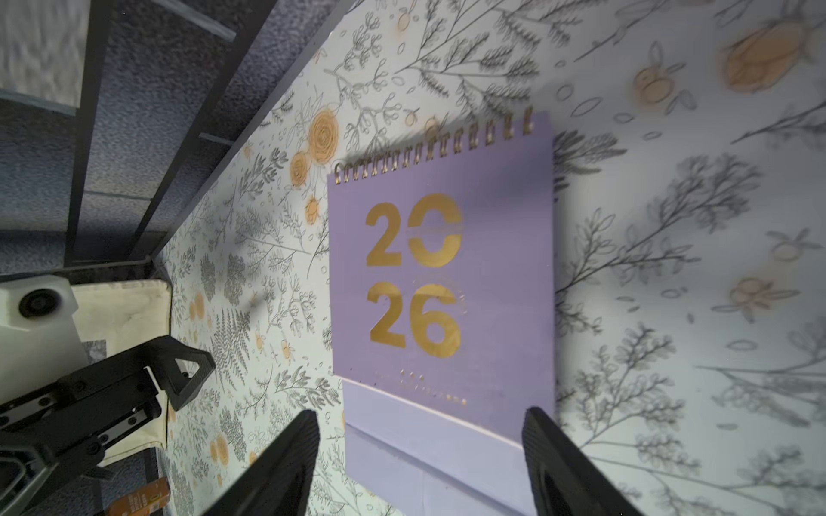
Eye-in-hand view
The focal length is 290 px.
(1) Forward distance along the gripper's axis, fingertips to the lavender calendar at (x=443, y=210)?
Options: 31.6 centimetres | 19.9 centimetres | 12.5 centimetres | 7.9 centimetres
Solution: 7.9 centimetres
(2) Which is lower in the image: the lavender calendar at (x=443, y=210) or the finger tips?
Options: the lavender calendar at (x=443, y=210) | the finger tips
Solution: the finger tips
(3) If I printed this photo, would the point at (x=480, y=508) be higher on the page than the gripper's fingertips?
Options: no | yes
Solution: no
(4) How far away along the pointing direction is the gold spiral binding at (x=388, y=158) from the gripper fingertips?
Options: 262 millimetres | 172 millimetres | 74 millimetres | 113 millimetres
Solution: 113 millimetres
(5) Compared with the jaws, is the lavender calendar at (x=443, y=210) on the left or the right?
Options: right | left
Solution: right
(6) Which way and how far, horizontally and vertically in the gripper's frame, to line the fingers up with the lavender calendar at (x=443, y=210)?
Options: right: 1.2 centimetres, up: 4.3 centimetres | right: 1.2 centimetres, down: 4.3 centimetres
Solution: right: 1.2 centimetres, up: 4.3 centimetres
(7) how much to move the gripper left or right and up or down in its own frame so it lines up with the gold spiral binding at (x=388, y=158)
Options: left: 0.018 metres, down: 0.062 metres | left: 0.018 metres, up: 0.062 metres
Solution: left: 0.018 metres, up: 0.062 metres
